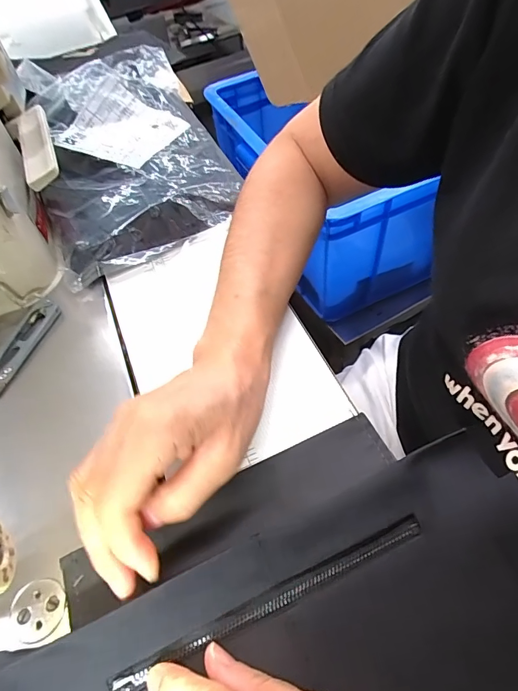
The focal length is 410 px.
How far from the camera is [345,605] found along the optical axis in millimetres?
195

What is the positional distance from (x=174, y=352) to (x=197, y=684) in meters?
0.252

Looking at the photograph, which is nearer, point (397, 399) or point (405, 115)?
point (405, 115)

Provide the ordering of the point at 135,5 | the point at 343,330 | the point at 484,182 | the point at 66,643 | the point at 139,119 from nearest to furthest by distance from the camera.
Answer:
the point at 66,643, the point at 484,182, the point at 139,119, the point at 343,330, the point at 135,5

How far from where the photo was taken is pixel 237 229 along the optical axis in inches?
11.53

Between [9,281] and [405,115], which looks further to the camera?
[9,281]

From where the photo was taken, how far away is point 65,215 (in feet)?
1.131

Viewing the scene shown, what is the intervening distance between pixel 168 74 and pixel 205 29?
2.175 meters

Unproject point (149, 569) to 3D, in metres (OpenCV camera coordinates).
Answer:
(-0.048, 0.099, 0.183)

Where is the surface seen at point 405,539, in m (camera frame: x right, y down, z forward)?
(0.073, 0.096, 0.206)

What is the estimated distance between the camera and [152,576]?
18.4 cm

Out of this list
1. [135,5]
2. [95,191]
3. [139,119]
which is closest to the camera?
[95,191]

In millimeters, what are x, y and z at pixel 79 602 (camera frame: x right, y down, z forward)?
(-88, 126, 202)

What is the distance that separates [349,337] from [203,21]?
7.601ft

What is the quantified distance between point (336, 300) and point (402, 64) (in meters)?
0.362

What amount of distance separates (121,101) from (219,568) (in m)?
0.401

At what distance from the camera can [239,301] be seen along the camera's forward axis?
255mm

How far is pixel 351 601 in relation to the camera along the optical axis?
196mm

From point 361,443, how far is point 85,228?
260 millimetres

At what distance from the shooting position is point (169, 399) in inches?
7.58

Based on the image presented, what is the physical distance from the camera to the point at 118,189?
0.338 m

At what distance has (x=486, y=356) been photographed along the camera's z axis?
0.222 metres
